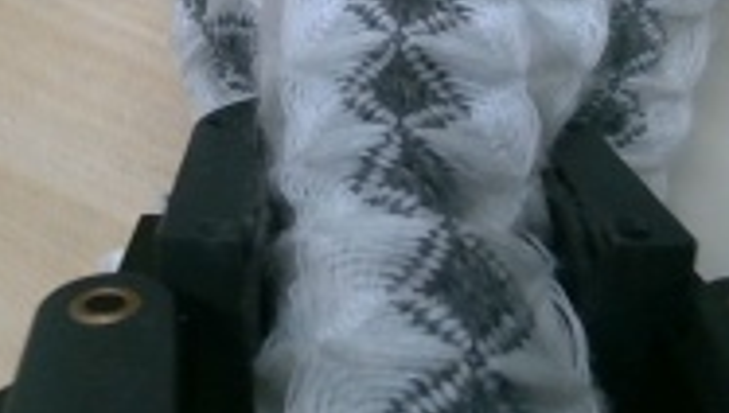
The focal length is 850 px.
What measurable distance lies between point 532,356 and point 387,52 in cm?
3.0

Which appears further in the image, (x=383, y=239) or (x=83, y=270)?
(x=83, y=270)

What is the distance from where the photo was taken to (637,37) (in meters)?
0.103

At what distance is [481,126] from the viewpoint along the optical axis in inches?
3.16

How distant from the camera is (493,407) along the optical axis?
0.070 m

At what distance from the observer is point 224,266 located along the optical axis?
0.242 feet

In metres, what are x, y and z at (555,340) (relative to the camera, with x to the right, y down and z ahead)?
(0.016, 0.011, 0.075)

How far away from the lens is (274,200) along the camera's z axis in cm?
8.2

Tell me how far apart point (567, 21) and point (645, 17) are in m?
0.020

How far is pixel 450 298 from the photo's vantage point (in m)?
0.073

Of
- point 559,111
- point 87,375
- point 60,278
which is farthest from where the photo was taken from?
point 60,278

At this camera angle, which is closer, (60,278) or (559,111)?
(559,111)

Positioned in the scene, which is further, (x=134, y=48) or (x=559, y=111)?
(x=134, y=48)

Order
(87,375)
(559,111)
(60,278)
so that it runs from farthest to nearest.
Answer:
1. (60,278)
2. (559,111)
3. (87,375)

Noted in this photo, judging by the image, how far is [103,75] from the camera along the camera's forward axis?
130 mm

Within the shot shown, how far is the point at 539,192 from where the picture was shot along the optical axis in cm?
8.7

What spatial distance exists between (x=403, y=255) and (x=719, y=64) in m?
0.057

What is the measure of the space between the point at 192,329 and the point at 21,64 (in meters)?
0.078

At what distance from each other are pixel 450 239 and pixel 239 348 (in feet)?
0.068

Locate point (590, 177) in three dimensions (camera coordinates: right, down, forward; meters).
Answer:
(0.023, -0.003, 0.088)

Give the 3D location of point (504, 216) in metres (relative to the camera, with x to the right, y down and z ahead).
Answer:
(0.013, 0.001, 0.081)

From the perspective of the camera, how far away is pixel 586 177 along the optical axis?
0.088m

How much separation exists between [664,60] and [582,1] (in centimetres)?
2.0
